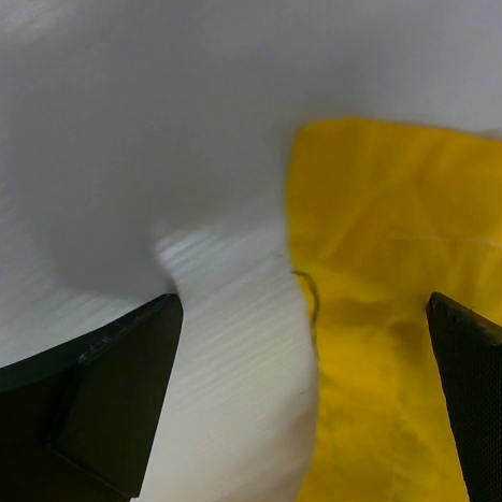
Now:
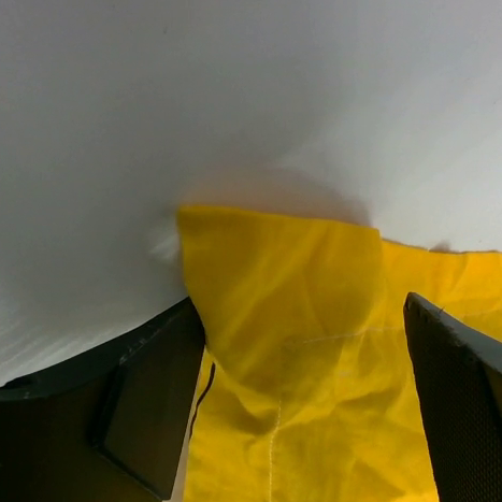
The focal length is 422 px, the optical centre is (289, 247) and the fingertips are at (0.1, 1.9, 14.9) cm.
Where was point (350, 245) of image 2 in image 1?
[476, 159]
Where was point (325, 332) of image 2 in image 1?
[447, 245]
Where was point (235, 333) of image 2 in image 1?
[344, 238]
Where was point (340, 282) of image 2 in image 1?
[464, 197]
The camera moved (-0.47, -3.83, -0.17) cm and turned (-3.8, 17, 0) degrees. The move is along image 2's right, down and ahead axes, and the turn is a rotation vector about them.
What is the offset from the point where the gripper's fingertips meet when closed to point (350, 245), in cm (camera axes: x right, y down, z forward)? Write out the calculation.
Same point in image 1: (476, 159)
Lens distortion: small
Corrected for the turn = (476, 159) rotated by (3.8, -17, 0) degrees = (342, 137)
Disparity in y = 137 − 245 = -108 px
Pixels from centre = 137 − 247 = -110 px
Depth = (focal length × move down − pixels from centre × move ahead) / disparity = (422 × (-3.83) − (-110) × (-0.17)) / (-108) = (-1616.26 − 18.7) / (-108) = -1634.96 / (-108) = 15.1 cm
Right of the camera = (x − centre x) × depth / focal length = (350 − 289) × 15.1 / 422 = 2.2 cm
Down from the camera = (y − centre y) × depth / focal length = (245 − 247) × 15.1 / 422 = -0.1 cm
Offset = (right, down, depth) − fingertips = (2.2, -0.1, 15.1) − (0.1, 1.9, 14.9) = (2.1, -2.0, 0.2) cm
Between the fingers? no
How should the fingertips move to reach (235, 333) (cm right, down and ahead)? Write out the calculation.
Same point in image 1: (344, 238)
Lens distortion: small
Corrected for the turn = (344, 238) rotated by (3.8, -17, 0) degrees = (218, 210)
Disparity in y = 210 − 333 = -123 px
Pixels from centre = 210 − 247 = -37 px
Depth = (focal length × move down − pixels from centre × move ahead) / disparity = (422 × (-3.83) − (-37) × (-0.17)) / (-123) = (-1616.26 − 6.29) / (-123) = -1622.55 / (-123) = 13.2 cm
Right of the camera = (x − centre x) × depth / focal length = (235 − 289) × 13.2 / 422 = -1.7 cm
Down from the camera = (y − centre y) × depth / focal length = (333 − 247) × 13.2 / 422 = 2.7 cm
Offset = (right, down, depth) − fingertips = (-1.7, 2.7, 13.2) − (0.1, 1.9, 14.9) = (-1.8, 0.8, -1.7) cm
Between the fingers? yes
